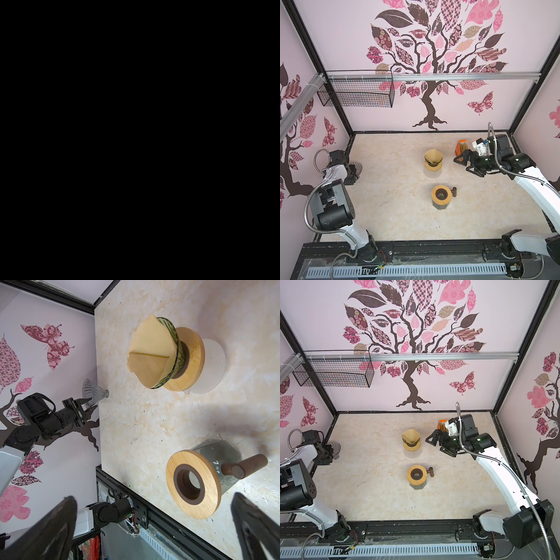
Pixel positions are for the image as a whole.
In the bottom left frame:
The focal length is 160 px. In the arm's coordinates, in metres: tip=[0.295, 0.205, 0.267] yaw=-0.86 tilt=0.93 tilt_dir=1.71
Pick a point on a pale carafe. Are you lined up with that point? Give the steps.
Pale carafe: pixel (215, 366)
Going straight down, the gripper lands at: (265, 442)
Gap right in the picture ≈ -0.066 m
Gap up in the picture ≈ 0.124 m
Picture right, in the arm's axes = (cos(yaw), sin(yaw)) = (cos(-0.86), sin(-0.86)) = (0.652, -0.758)
Picture up, in the arm's axes = (-sin(yaw), cos(yaw)) = (0.758, 0.652)
Move = gap right × picture right + gap up × picture up = -0.066 × (0.652, -0.758) + 0.124 × (0.758, 0.652) = (0.051, 0.131) m
Goal = tip + move = (0.295, 0.205) + (0.051, 0.131) = (0.346, 0.336) m
Distance to move = √(0.051² + 0.131²) = 0.141 m
Lined up (within 0.02 m)? 0.141 ≥ 0.02, so no
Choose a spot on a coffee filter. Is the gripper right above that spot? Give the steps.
Coffee filter: pixel (152, 350)
Going straight down, the gripper lands at: (265, 442)
Gap right in the picture ≈ -0.129 m
Gap up in the picture ≈ 0.146 m
Picture right, in the arm's axes = (cos(yaw), sin(yaw)) = (cos(-0.86), sin(-0.86)) = (0.652, -0.758)
Picture up, in the arm's axes = (-sin(yaw), cos(yaw)) = (0.758, 0.652)
Move = gap right × picture right + gap up × picture up = -0.129 × (0.652, -0.758) + 0.146 × (0.758, 0.652) = (0.027, 0.193) m
Goal = tip + move = (0.295, 0.205) + (0.027, 0.193) = (0.322, 0.398) m
Distance to move = √(0.027² + 0.193²) = 0.195 m
Lined up (within 0.02 m)? 0.195 ≥ 0.02, so no
